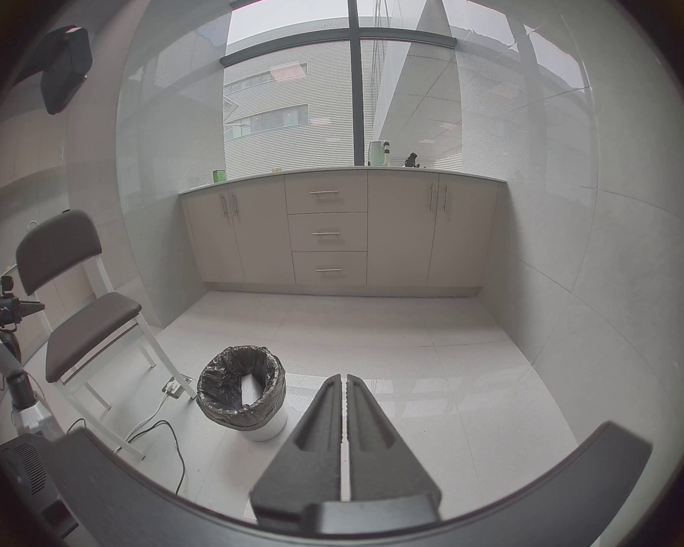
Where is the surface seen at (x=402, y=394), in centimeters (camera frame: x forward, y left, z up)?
(61.9, -22.7, -44.8)

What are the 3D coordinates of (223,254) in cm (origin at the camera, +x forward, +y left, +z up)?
(117.5, 80.9, 13.1)

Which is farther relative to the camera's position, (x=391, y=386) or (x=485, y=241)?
(x=485, y=241)

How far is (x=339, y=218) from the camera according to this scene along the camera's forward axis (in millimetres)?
1016

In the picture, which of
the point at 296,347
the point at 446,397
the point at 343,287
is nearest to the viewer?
the point at 446,397

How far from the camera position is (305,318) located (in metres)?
1.069

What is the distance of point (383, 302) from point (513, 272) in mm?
777

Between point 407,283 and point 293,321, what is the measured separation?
709 mm

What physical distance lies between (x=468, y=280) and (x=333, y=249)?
0.873 m

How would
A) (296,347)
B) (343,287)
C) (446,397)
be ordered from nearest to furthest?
(446,397) < (296,347) < (343,287)

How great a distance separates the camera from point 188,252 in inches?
44.56

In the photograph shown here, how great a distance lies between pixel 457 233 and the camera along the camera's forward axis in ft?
3.191

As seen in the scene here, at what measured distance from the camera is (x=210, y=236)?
1.124m

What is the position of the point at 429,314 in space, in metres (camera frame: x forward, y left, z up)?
(1.062, -0.517, -0.240)

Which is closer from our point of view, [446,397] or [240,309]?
[446,397]

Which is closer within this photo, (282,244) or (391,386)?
(391,386)

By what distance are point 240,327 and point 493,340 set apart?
1.386 m

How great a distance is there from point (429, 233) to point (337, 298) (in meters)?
0.693

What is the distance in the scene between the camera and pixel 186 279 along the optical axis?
1120mm

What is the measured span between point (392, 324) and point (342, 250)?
497 mm

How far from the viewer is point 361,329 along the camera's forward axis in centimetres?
97.3

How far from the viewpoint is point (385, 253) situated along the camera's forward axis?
106.8 cm

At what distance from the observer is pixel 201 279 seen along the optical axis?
1.268 m
